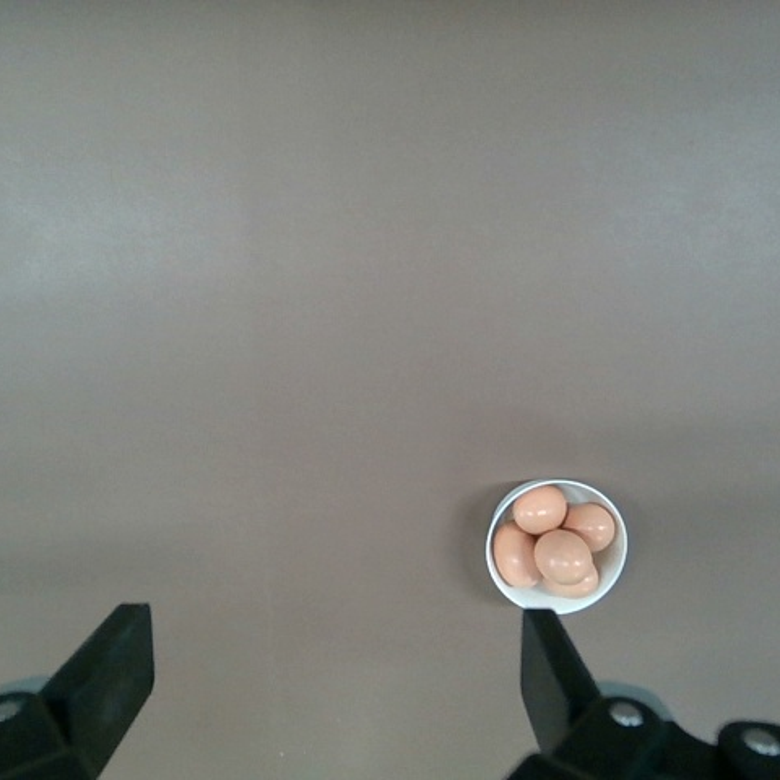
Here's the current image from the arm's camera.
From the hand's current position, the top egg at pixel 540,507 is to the right.
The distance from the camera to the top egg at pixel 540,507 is 51.7 centimetres.
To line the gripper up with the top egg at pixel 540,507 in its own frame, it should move 14.2 centimetres to the right and 7.6 centimetres down.
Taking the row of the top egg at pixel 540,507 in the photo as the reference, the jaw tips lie below it.
